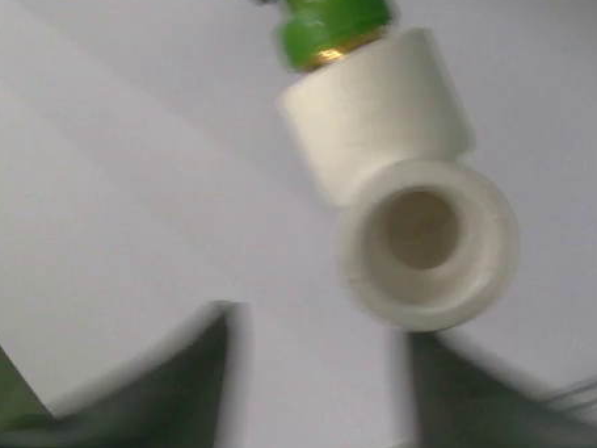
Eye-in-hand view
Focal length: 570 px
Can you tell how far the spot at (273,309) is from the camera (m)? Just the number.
0.742

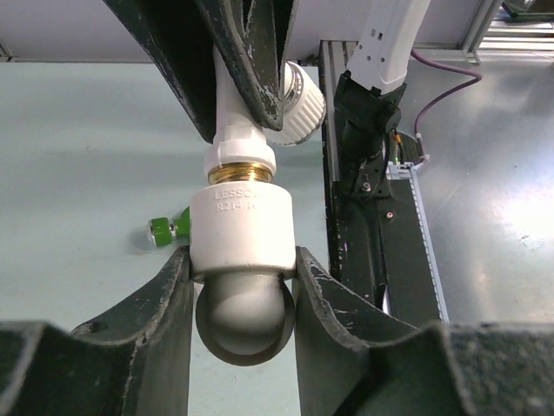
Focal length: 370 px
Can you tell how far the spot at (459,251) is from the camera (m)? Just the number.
0.526

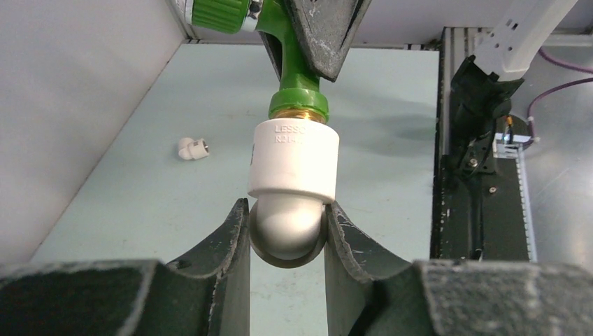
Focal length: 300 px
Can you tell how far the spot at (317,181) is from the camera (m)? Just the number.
0.118

